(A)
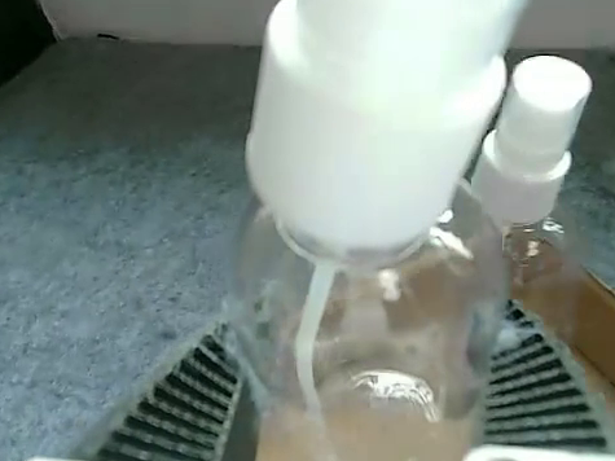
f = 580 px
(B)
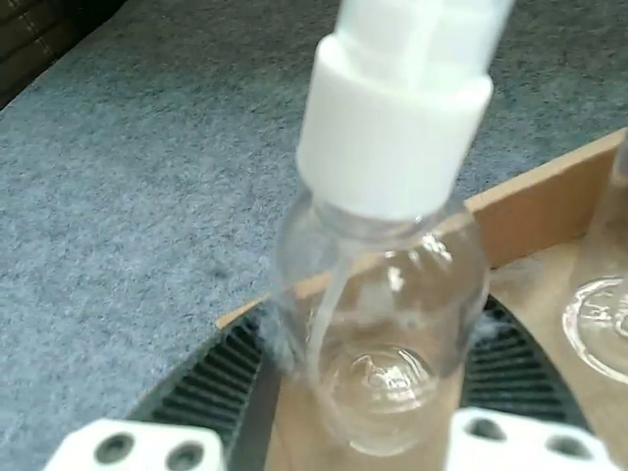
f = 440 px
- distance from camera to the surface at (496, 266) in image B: 0.16 metres
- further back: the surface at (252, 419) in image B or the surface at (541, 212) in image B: the surface at (541, 212) in image B
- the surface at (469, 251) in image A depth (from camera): 0.10 metres
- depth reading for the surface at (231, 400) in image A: 0.10 metres
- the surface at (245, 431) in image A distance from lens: 0.10 metres
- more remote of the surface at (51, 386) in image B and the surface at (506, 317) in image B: the surface at (51, 386) in image B
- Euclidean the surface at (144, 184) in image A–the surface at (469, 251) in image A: 0.31 metres
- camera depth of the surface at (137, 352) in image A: 0.29 metres
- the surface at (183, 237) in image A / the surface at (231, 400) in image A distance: 0.24 metres
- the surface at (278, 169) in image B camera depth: 0.23 metres
